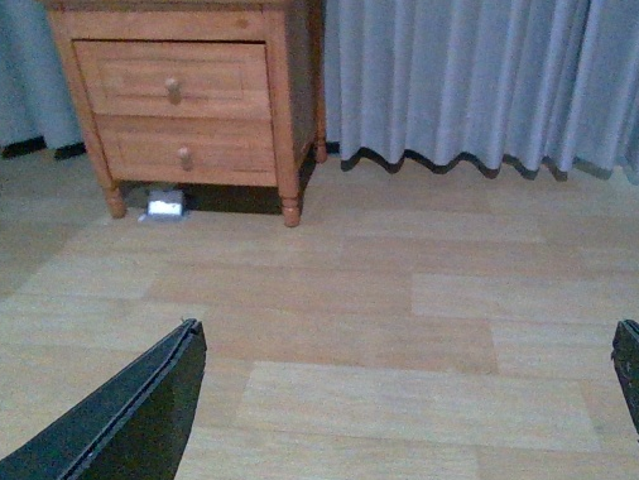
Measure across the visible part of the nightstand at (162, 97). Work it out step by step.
Real size ≈ 52.2 cm
Endpoints: (72, 97), (322, 97)
Apparent size = 322 − 72 = 250 px
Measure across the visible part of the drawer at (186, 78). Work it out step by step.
Real size ≈ 35.4 cm
Endpoints: (82, 75), (266, 82)
Apparent size = √((266 − 82)² + (82 − 75)²) = 184 px
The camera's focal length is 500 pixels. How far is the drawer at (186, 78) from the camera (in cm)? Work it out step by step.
Depth = focal length × real size ÷ apparent size = 500 × 35.4 ÷ 184 = 96.2 cm
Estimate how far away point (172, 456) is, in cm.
8.7
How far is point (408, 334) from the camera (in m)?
0.867
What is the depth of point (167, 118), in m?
0.974
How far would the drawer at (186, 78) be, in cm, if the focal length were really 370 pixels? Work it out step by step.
Depth = focal length × real size ÷ apparent size = 370 × 35.4 ÷ 184 = 71.2 cm
